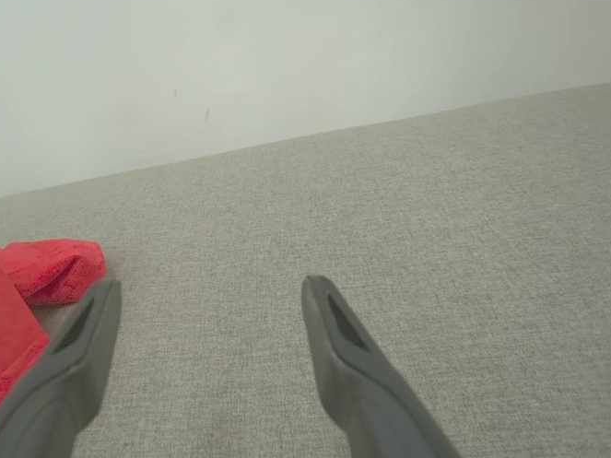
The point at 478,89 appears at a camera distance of 60.2 centimeters.
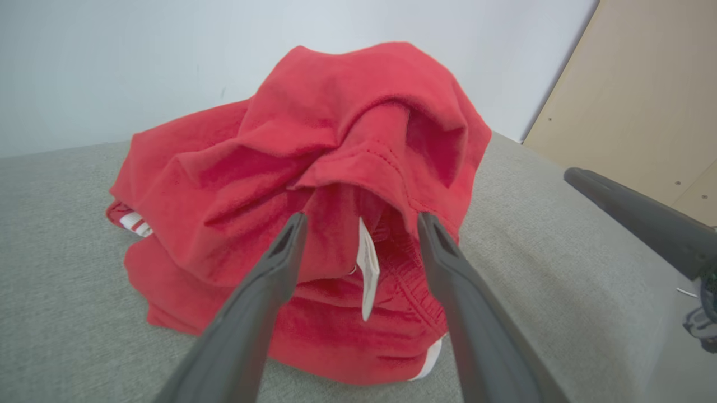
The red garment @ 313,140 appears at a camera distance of 11.8 centimeters.
